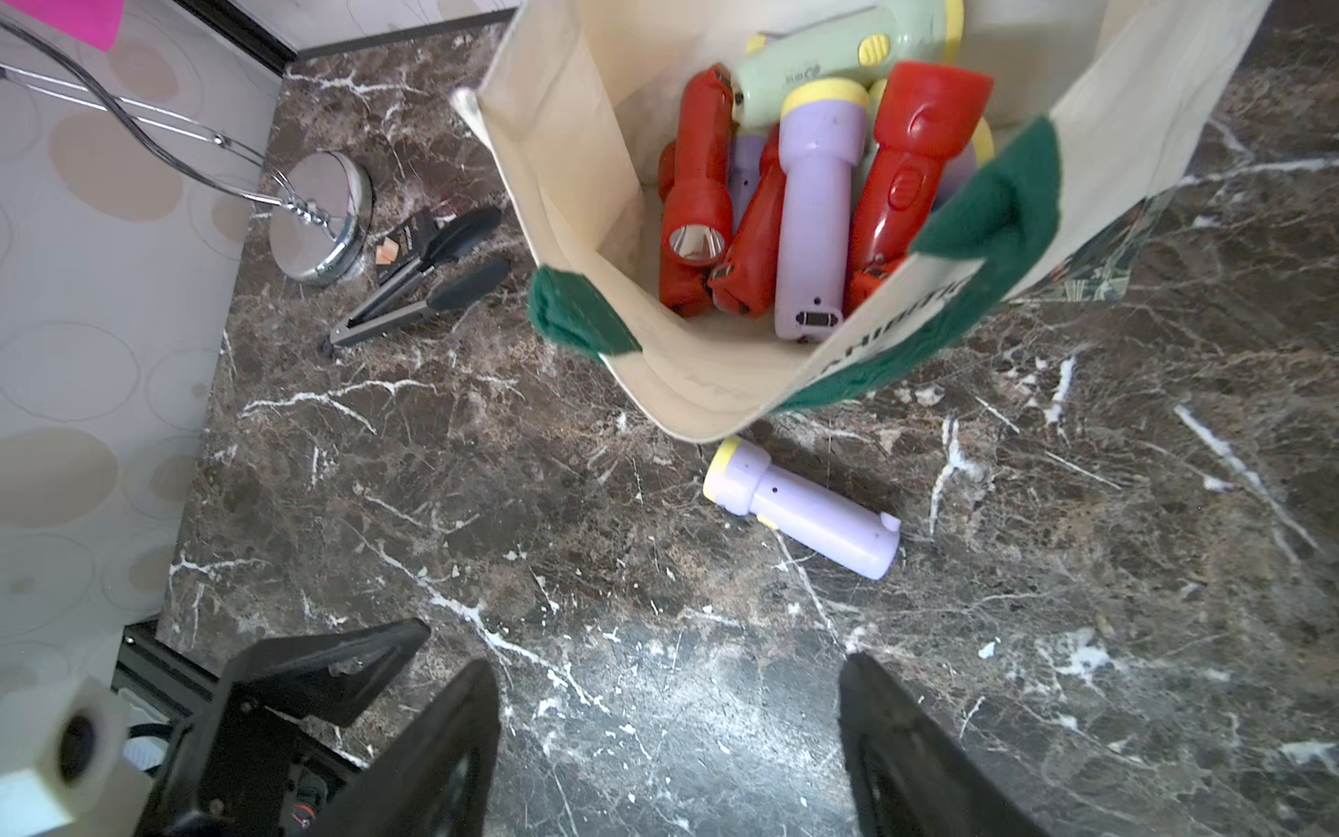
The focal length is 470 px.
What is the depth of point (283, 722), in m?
0.232
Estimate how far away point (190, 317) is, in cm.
61.0
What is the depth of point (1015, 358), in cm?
29.4
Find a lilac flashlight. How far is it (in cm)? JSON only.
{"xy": [853, 536], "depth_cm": 28.2}
